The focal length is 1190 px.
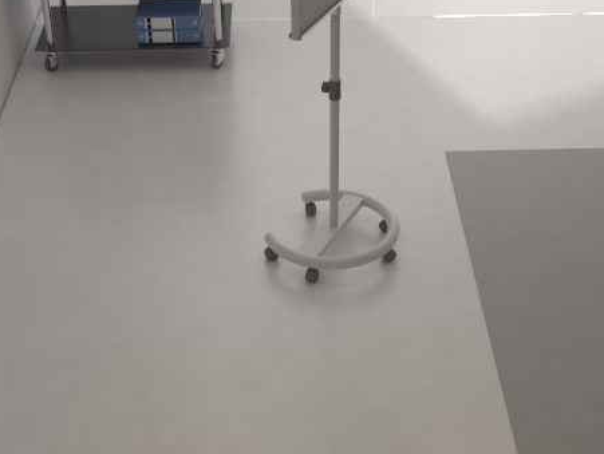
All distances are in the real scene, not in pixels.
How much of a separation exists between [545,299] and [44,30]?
125 inches

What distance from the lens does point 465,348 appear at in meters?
4.24

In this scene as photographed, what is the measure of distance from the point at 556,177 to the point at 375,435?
1.85 meters

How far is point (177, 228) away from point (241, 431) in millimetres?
1272

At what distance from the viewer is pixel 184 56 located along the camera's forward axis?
6.30 meters

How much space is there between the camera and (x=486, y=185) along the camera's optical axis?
517 centimetres

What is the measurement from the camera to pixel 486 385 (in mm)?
4074

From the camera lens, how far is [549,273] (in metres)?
4.62

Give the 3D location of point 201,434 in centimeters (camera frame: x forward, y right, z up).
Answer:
(388, -33, -68)

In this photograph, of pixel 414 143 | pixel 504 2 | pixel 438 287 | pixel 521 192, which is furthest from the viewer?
pixel 504 2

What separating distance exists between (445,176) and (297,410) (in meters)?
1.66

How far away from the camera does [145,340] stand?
14.1 ft

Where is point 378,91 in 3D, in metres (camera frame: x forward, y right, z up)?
(5.94, 0.38, 0.67)

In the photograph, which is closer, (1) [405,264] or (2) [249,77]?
(1) [405,264]

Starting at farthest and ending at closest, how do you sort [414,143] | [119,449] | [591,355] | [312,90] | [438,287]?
[312,90] → [414,143] → [438,287] → [591,355] → [119,449]

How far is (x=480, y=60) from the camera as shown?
622cm

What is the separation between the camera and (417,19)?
21.9ft

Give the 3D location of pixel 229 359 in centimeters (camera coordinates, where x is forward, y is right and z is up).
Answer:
(420, -26, -47)

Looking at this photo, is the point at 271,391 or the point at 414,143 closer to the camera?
the point at 271,391

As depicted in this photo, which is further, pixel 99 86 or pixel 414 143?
pixel 99 86

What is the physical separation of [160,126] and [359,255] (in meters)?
1.54

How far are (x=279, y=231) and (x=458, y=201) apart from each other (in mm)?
788

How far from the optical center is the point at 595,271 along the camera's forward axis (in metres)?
4.63
